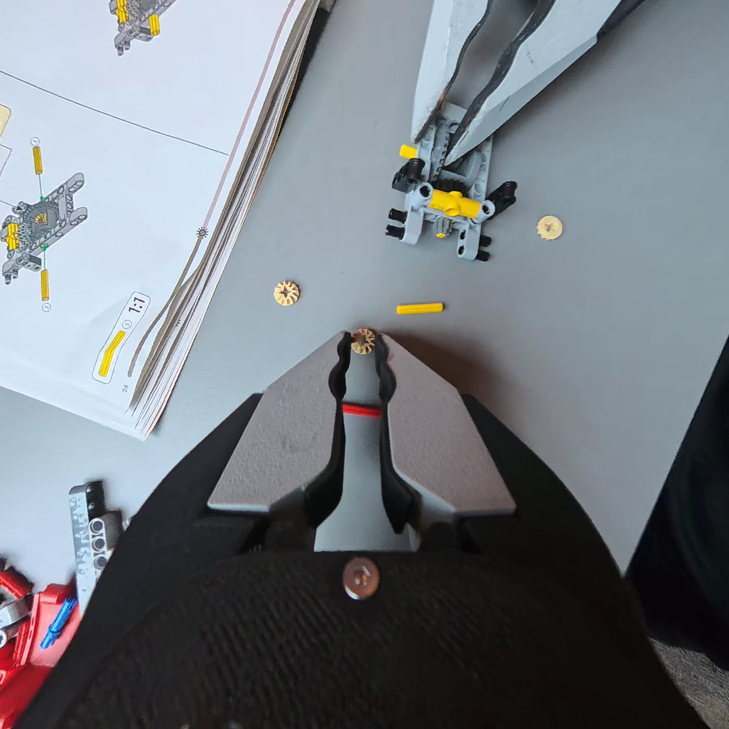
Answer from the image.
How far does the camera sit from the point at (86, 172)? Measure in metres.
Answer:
0.160 metres
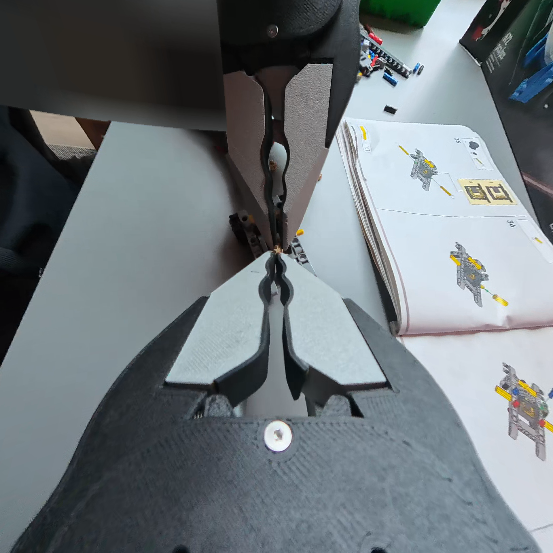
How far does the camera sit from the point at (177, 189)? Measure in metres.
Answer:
0.219 metres
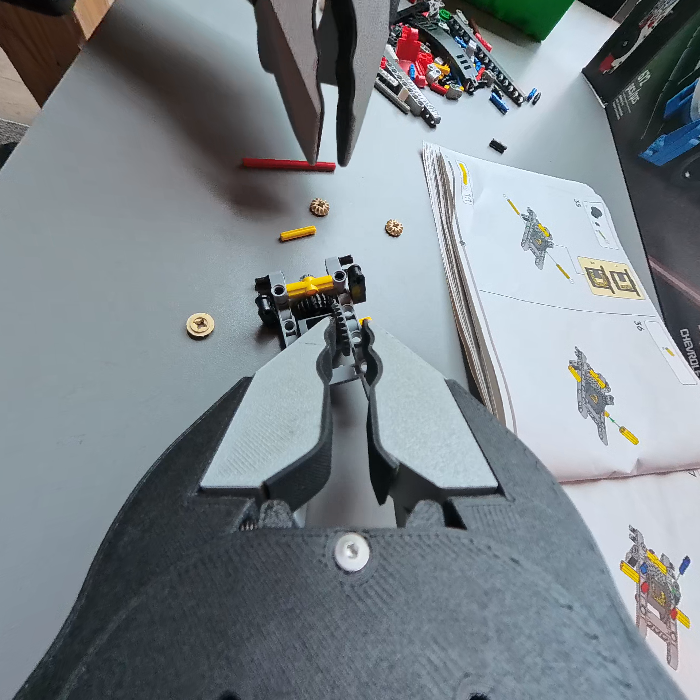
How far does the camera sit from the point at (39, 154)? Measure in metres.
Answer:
0.158 metres
